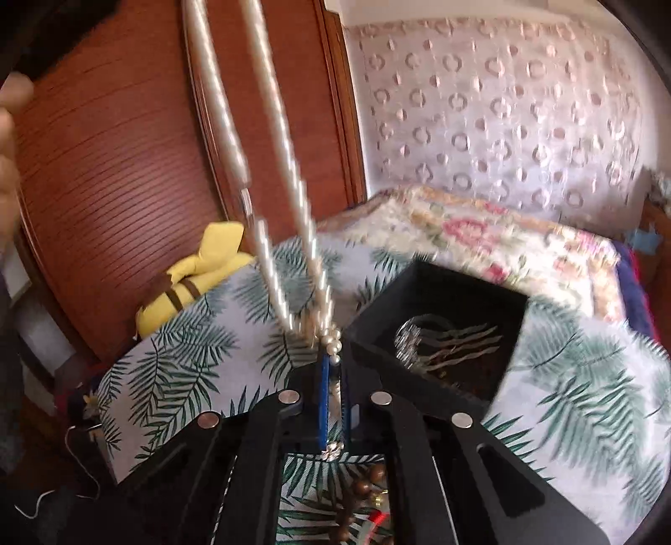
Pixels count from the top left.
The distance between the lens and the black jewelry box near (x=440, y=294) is two hundred fifty-four millimetres.
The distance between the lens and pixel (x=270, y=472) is forty-seven millimetres.
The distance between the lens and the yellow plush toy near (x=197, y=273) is five hundred ninety-nine millimetres.
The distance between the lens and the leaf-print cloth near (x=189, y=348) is two hundred eighty-six millimetres.
